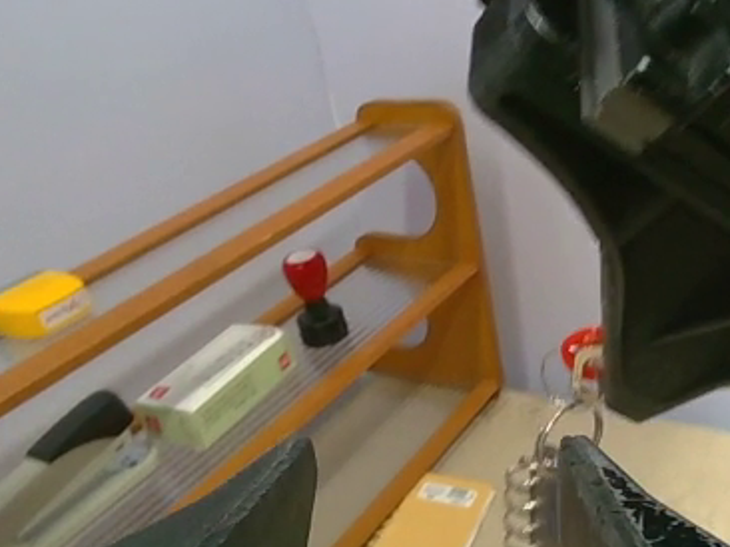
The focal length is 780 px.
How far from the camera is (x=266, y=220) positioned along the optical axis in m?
0.539

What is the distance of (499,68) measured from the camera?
110 mm

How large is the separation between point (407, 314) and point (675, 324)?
0.513 m

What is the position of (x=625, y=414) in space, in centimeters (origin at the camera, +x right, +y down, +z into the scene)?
(6.6, 3.5, 18.8)

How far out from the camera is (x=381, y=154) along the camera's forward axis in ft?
2.044

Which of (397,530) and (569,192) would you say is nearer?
(569,192)

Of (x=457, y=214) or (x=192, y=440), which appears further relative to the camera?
(x=457, y=214)

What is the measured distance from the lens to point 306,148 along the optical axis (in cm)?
67.8

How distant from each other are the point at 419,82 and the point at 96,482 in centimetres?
46.0

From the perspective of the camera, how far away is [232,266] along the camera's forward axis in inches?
19.59

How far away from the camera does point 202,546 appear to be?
9.1 centimetres

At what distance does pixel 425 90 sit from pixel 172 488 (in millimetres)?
437

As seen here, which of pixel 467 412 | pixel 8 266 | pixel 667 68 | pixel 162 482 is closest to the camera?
pixel 667 68

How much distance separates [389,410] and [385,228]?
0.625 ft

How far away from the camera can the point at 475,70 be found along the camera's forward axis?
0.379 feet

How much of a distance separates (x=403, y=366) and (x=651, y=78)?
775 millimetres

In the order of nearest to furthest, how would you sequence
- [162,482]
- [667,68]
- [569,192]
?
[667,68] < [569,192] < [162,482]

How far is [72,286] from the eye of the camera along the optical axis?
46.4 cm

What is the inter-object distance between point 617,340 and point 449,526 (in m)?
0.508

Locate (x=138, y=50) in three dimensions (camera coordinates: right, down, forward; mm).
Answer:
(-179, -178, 667)

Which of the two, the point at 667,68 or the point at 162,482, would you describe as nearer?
the point at 667,68

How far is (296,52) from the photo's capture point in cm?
79.8

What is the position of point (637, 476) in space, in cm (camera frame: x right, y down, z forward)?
(23.6, 17.6, 64.0)
